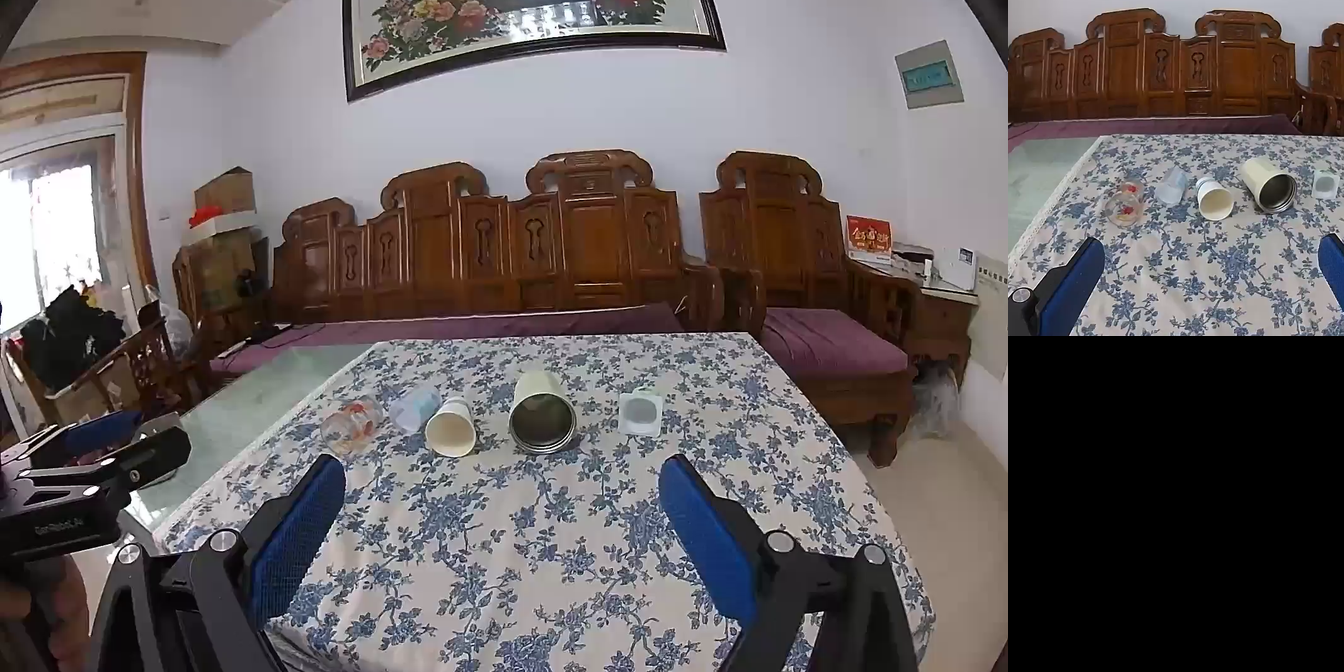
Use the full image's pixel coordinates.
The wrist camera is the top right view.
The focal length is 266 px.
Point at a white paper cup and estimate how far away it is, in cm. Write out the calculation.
Pixel: (1213, 198)
Opposite edges: (1196, 199), (1233, 199)
Size in pixels = 1233 - 1196 = 37 px
Actual size ~ 7.4 cm
Distance from the camera = focal length * actual size / size in pixels = 266 * 7.4 / 37 = 53.2 cm
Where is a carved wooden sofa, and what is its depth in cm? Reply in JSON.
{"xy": [1143, 72], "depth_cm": 150.8}
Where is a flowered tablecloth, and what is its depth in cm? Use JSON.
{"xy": [1212, 279], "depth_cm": 39.0}
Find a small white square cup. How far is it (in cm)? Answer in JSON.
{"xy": [1324, 183], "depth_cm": 58.6}
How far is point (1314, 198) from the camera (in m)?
0.60
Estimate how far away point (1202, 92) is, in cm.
153.3
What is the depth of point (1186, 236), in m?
0.48
